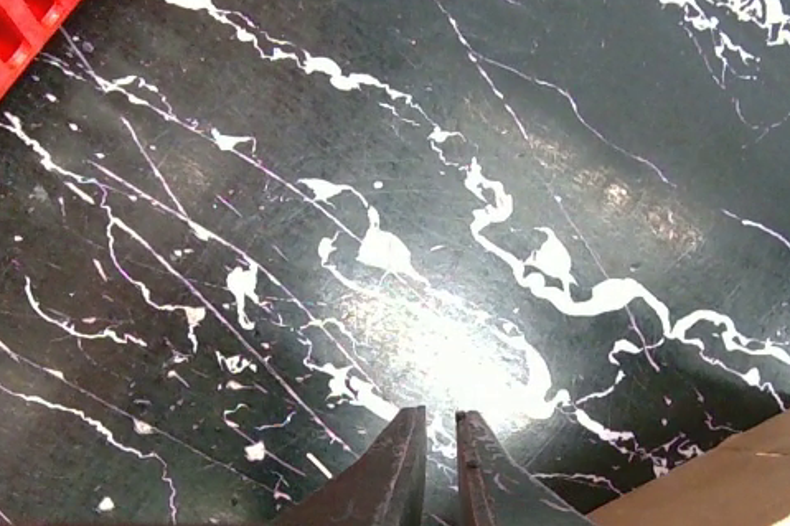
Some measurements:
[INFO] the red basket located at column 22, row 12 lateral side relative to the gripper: Left.
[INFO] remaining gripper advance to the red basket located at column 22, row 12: 8.8 centimetres.
